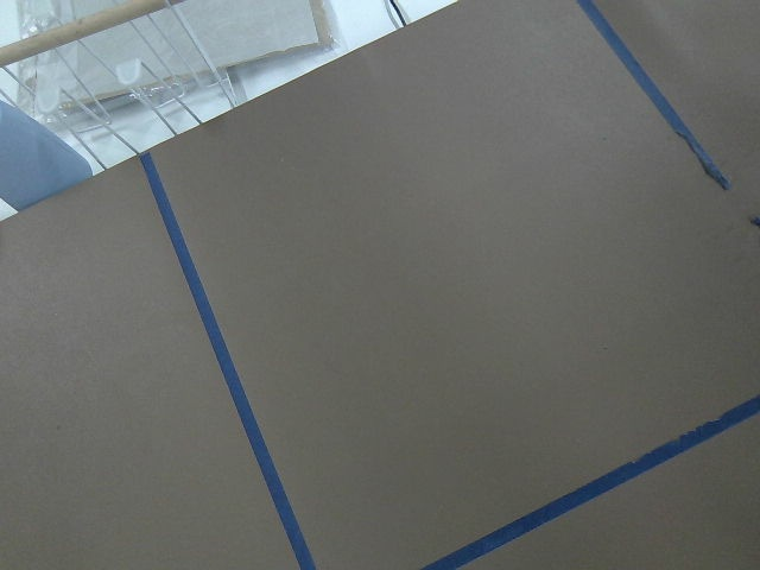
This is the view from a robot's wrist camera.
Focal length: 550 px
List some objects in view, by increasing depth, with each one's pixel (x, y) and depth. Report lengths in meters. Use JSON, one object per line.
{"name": "blue tape", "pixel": [558, 507], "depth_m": 0.379}
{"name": "wooden rod", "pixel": [83, 31], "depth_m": 0.427}
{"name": "blue-gray fabric", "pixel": [36, 164], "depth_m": 0.472}

